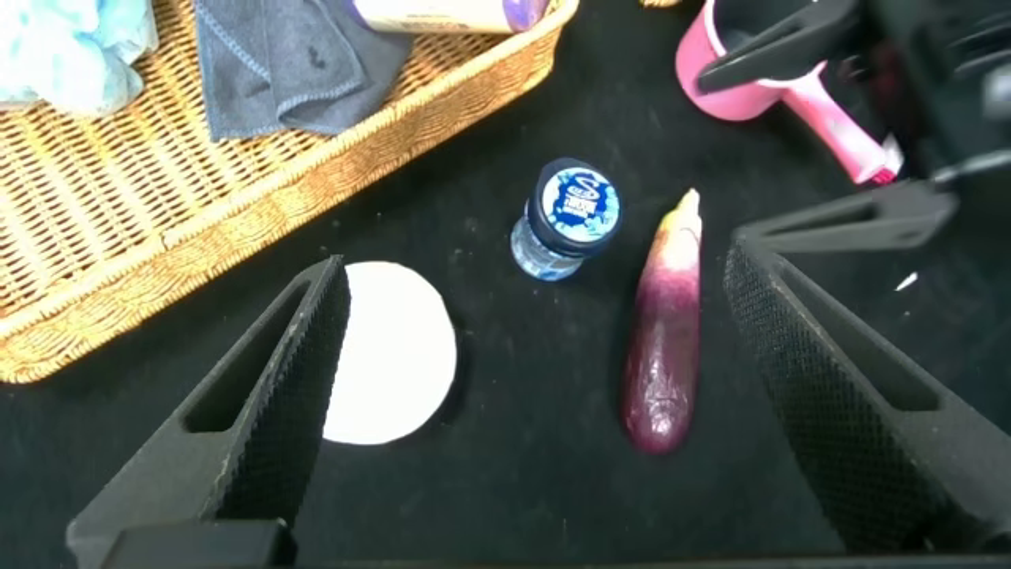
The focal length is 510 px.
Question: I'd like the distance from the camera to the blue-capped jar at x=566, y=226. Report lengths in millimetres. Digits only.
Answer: 255

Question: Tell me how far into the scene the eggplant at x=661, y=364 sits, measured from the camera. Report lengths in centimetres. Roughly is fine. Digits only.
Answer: 29

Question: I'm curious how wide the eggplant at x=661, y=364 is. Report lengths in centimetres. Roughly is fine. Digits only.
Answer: 4

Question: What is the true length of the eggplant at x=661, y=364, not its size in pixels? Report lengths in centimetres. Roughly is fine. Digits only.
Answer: 15

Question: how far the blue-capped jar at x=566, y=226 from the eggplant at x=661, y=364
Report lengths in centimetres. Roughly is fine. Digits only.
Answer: 10

